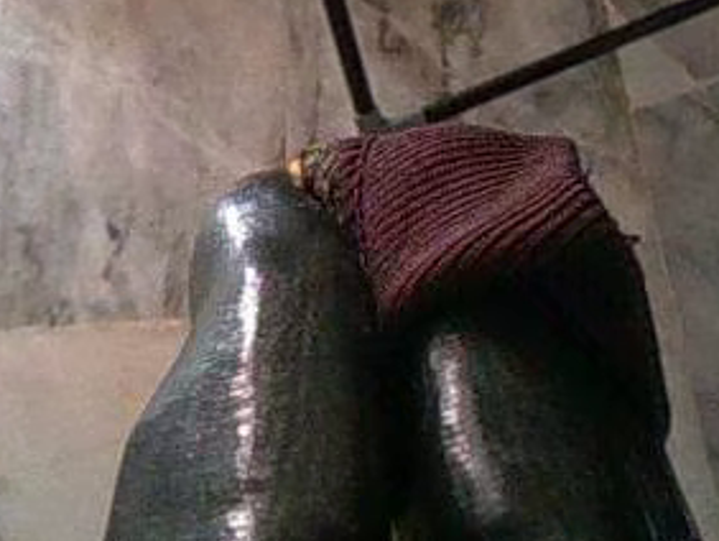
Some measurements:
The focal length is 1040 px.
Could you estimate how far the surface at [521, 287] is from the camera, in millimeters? about 69 mm
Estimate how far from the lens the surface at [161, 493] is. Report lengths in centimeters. about 6.3 cm
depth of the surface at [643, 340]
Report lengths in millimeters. about 71 mm
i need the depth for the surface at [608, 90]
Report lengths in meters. about 0.871 m
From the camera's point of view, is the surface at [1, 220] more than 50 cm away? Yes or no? yes
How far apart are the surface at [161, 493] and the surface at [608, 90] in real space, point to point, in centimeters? about 85.3 cm
